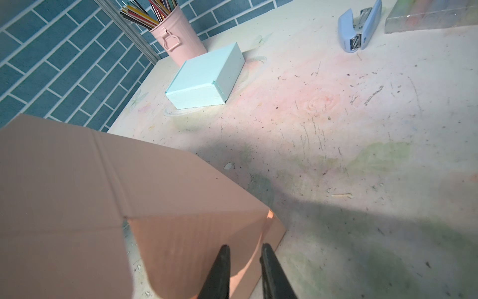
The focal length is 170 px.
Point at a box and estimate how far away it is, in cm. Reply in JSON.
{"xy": [201, 85], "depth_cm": 30.5}
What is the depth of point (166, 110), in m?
0.429
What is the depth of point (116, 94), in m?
0.657
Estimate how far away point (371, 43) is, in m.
0.222
